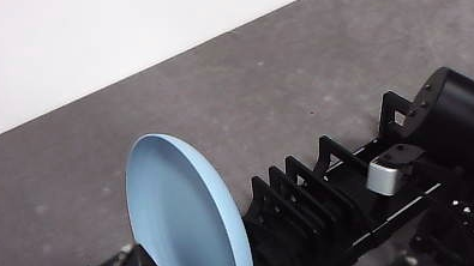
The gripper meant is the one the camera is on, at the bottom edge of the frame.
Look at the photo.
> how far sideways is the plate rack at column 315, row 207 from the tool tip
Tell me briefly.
I'd say 0.051 m to the right.
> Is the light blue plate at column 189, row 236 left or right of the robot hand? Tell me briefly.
Left, that's it.
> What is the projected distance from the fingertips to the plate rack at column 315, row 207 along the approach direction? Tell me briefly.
About 0.368 m.
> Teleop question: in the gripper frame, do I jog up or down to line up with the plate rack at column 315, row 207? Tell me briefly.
Go down.
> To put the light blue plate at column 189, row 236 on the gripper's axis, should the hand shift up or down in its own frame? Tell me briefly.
It's down in the gripper's frame.
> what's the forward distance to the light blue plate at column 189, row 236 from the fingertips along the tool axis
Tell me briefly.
0.336 m from the fingertips.
